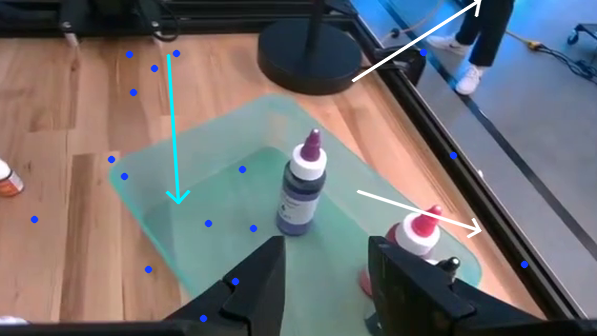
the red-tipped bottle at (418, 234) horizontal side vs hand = right
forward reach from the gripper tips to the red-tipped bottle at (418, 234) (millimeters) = 110
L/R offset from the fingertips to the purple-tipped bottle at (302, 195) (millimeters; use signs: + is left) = 6
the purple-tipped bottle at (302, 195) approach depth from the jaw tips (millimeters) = 160
